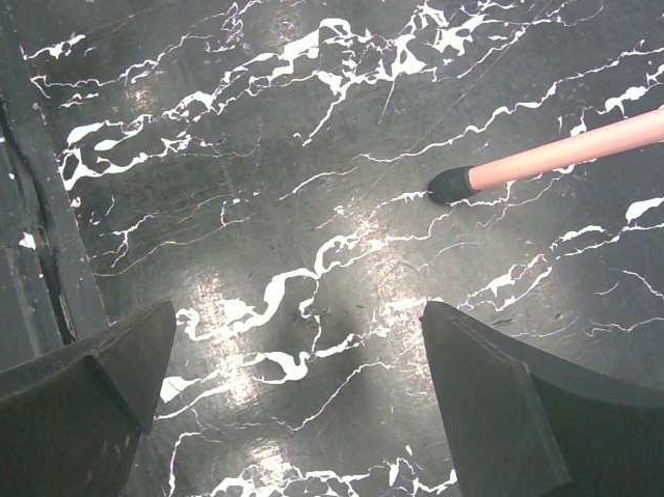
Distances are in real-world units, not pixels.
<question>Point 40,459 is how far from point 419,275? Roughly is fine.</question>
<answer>about 0.24 metres</answer>
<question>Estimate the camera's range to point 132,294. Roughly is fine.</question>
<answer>about 0.28 metres</answer>
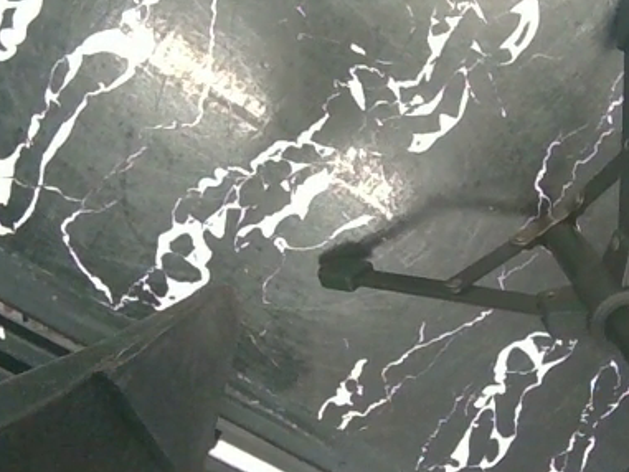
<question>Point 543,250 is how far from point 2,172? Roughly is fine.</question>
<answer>about 0.22 metres</answer>
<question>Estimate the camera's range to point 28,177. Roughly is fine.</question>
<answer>about 0.30 metres</answer>
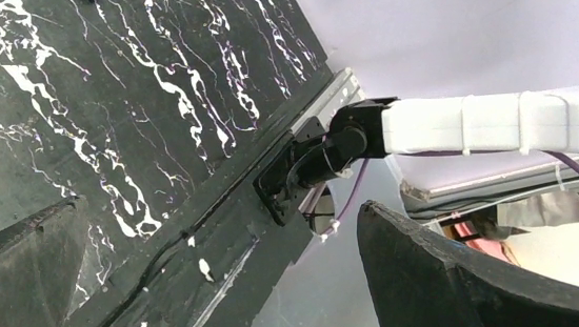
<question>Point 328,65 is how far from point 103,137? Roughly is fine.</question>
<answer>about 0.51 metres</answer>
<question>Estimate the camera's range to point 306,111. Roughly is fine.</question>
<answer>about 0.71 metres</answer>
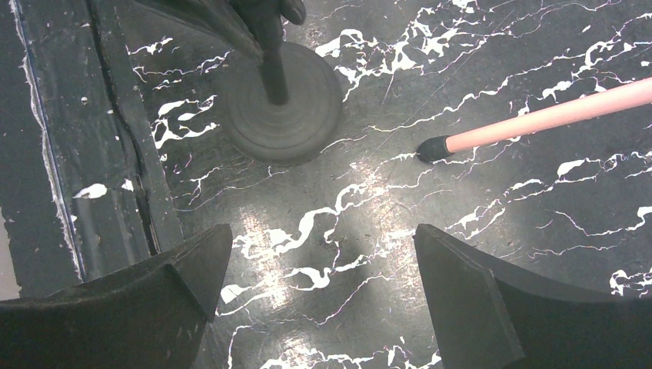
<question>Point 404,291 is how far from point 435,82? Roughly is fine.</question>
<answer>about 0.19 metres</answer>
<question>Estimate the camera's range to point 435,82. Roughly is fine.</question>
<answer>about 0.30 metres</answer>
